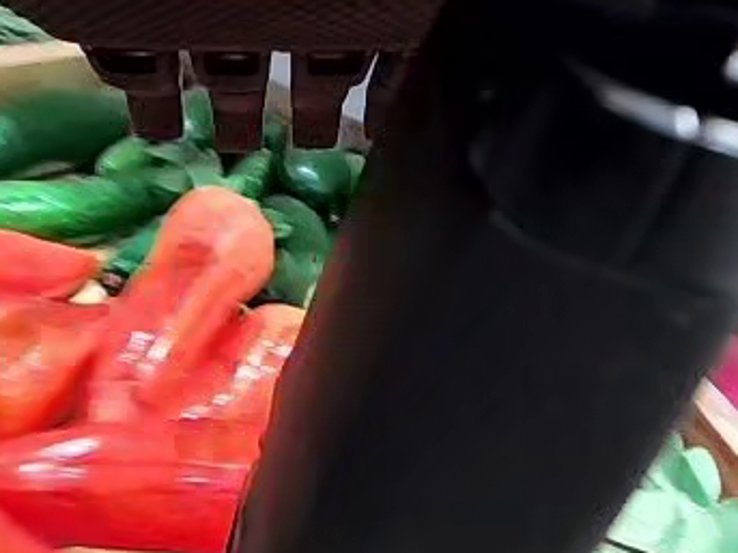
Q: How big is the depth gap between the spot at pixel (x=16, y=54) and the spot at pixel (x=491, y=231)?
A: 26.8 centimetres.
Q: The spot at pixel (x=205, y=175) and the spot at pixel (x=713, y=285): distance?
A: 30.6 centimetres.
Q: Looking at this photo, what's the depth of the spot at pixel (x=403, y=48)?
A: 8.4 centimetres.
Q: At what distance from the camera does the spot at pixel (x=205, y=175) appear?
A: 33.3 centimetres.
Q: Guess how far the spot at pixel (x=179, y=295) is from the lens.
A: 19.4 centimetres.
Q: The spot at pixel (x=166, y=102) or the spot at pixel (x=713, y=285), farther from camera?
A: The spot at pixel (x=166, y=102).
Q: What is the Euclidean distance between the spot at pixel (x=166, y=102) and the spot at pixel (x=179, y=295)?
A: 7.5 centimetres.
